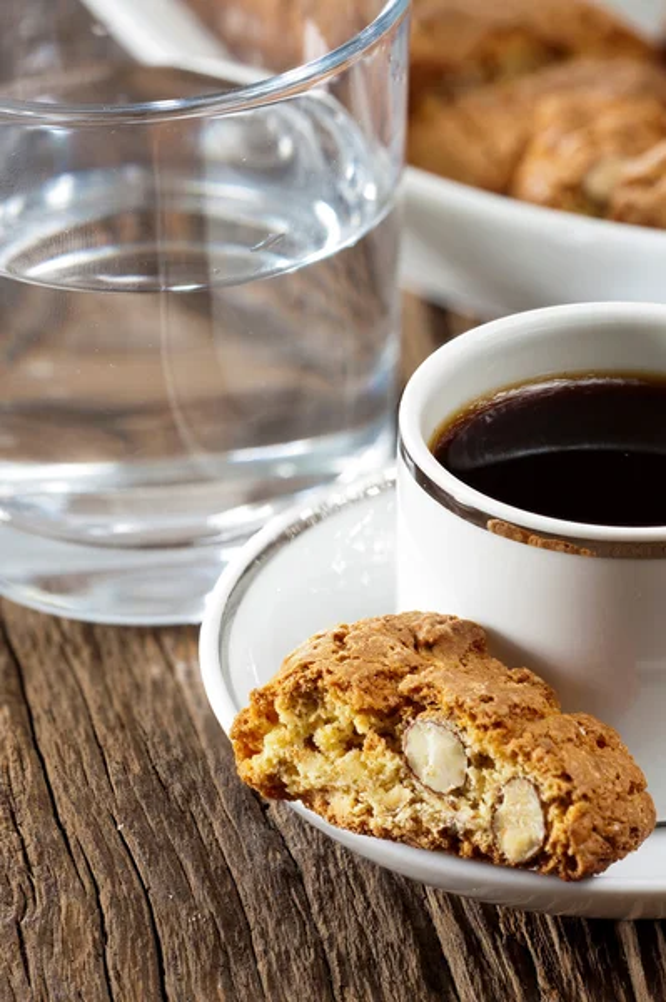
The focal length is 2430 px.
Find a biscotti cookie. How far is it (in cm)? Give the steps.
Pixel: (443, 750)
Edge pixels: (256, 690), (653, 817)
Size in pixels = √((653 - 256)² + (817 - 690)²) = 417 px
Real size ≈ 6.3 cm
Depth = focal length × real size / size in pixels = 2430 × 6.3 / 417 = 36.7 cm
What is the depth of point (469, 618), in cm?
38.9
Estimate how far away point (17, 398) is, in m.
0.465
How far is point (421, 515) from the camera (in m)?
0.387
